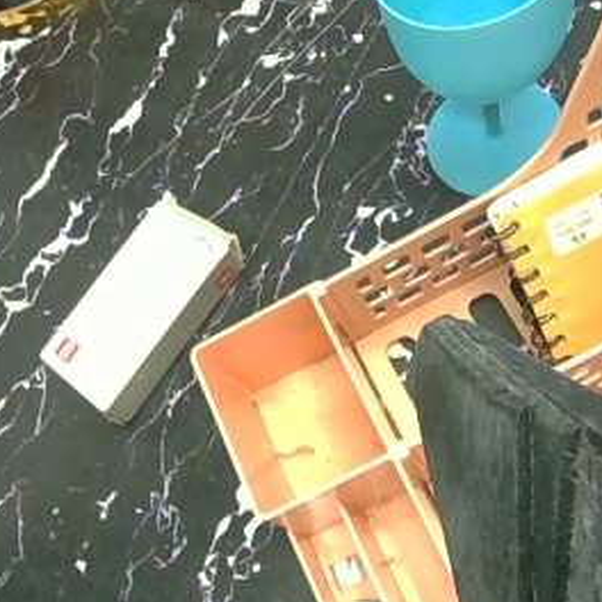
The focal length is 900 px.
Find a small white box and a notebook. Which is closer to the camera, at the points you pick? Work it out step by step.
Small white box: pixel (176, 265), depth: about 49.2 cm
Notebook: pixel (598, 236), depth: about 39.0 cm
Comparison: 39.0 < 49.2
Answer: notebook
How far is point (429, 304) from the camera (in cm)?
46.5
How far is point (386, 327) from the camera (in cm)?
46.9
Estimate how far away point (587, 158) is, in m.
0.381
